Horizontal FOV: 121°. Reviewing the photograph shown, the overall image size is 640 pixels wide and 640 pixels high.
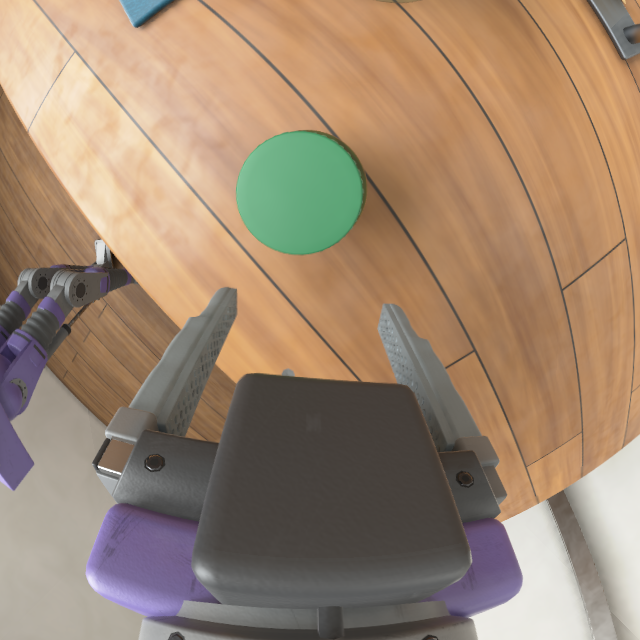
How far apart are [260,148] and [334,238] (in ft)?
0.164

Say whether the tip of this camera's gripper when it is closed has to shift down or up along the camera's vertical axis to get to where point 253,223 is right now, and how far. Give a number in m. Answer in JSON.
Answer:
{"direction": "up", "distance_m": 0.036}

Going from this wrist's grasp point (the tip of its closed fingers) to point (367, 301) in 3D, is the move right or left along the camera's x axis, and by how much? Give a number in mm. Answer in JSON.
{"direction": "right", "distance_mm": 42}

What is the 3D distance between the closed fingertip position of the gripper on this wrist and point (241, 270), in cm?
8.0

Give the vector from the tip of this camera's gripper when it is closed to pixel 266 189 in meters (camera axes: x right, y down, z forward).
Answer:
(-0.016, -0.048, -0.051)

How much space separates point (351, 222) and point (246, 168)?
0.165ft

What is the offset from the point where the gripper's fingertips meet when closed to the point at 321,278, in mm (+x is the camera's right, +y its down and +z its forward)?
(7, -24, 51)

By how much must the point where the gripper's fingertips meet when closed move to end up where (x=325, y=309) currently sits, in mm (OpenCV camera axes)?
(10, -2, 63)

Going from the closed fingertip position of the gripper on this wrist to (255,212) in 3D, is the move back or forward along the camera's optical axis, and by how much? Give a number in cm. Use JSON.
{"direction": "back", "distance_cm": 4.6}

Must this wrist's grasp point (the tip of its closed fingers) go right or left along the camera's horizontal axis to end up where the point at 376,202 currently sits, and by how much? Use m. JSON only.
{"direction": "right", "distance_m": 0.044}

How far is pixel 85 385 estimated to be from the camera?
1.409 m

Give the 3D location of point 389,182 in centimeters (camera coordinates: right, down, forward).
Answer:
(4.6, -9.2, 18.5)

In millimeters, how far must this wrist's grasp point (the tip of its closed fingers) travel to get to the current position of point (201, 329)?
67

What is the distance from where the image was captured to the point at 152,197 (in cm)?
19.4

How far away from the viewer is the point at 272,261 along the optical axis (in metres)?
0.215

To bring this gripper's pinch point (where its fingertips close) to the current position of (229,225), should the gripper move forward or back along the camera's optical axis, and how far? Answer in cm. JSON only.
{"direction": "forward", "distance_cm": 3.5}

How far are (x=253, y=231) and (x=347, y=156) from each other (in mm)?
51

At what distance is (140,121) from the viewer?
0.165 m

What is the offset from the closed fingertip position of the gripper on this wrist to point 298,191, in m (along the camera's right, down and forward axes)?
(-0.003, -0.047, -0.051)

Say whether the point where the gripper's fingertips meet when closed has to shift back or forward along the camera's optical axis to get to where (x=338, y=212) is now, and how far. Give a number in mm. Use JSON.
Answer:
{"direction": "back", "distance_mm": 47}
